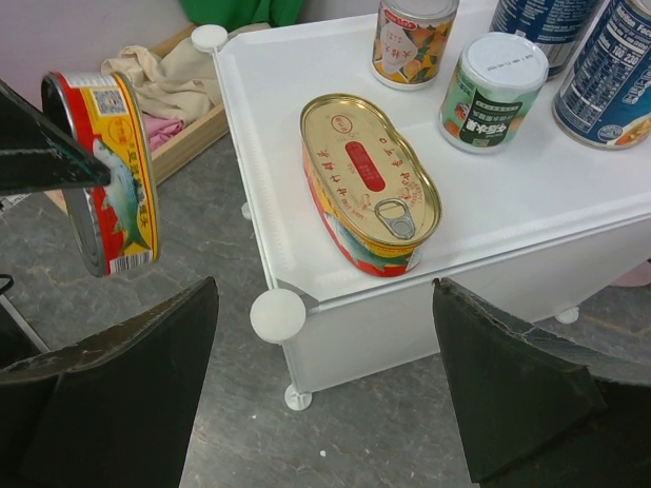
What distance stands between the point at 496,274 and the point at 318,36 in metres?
0.292

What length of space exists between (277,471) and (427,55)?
485mm

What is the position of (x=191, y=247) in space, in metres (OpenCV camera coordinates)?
(-0.210, 0.005, 0.645)

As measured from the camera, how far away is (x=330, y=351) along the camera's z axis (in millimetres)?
377

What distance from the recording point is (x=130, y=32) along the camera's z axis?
0.756m

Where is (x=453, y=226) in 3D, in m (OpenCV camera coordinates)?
(0.097, -0.013, 0.310)

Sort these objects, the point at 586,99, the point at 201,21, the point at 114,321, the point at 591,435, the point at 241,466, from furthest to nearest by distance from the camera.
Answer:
the point at 201,21
the point at 114,321
the point at 241,466
the point at 586,99
the point at 591,435

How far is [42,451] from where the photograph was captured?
62 mm

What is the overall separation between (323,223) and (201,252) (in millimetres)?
387

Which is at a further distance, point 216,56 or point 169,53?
point 169,53

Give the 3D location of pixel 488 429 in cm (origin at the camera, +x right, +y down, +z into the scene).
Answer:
(3.9, 4.5, 9.8)

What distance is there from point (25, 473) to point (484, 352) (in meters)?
0.093

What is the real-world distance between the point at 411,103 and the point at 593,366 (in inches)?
13.51

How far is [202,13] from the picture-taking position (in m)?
0.778

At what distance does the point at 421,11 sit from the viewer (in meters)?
0.334

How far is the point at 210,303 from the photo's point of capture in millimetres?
140

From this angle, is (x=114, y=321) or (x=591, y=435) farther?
(x=114, y=321)

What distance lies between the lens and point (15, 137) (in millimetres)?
229

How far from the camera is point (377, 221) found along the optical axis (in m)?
0.260

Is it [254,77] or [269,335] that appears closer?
[269,335]

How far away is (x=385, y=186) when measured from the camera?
277mm

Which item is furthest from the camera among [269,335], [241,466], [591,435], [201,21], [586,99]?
[201,21]

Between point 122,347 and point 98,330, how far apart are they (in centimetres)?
57.3
